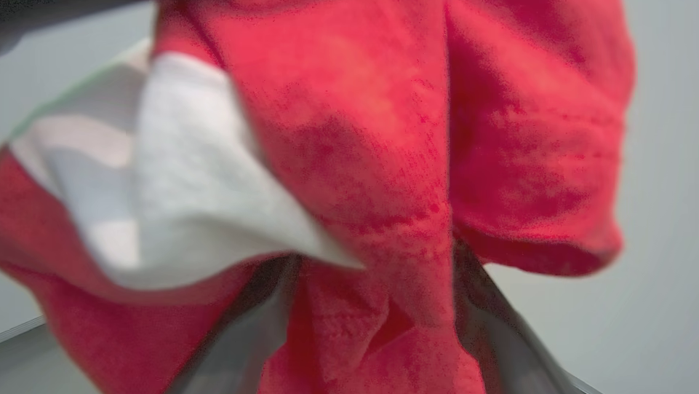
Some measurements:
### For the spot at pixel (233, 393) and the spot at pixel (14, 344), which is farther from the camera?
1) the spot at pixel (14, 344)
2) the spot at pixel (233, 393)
1)

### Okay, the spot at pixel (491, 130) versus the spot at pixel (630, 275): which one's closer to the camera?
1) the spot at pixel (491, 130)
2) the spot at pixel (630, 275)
1)

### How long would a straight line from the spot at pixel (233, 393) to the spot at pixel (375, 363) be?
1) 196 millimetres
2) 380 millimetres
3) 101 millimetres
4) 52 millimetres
4)

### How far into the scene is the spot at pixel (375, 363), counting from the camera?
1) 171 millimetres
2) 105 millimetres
2)

